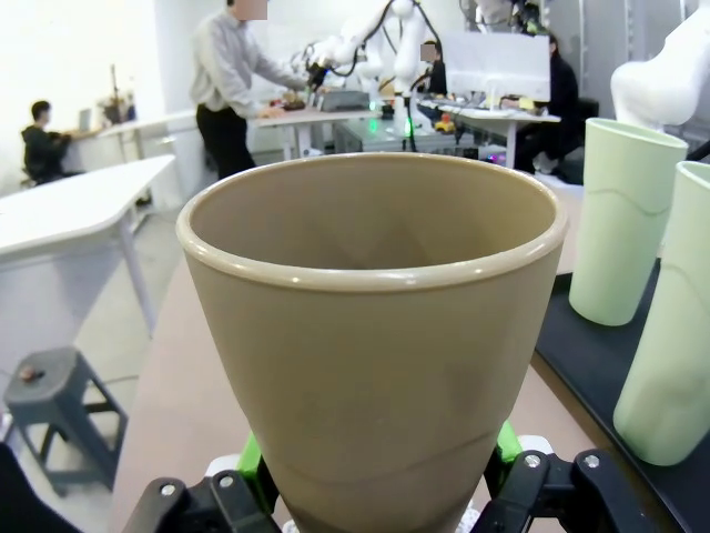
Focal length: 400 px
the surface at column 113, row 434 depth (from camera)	1.11 meters
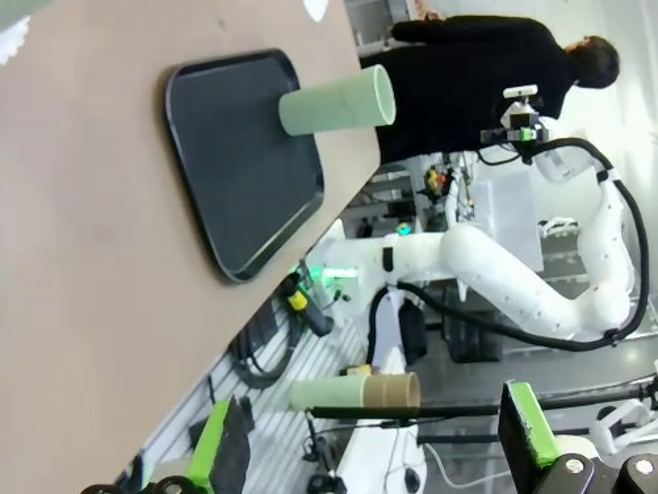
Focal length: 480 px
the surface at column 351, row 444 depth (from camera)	1.04 meters
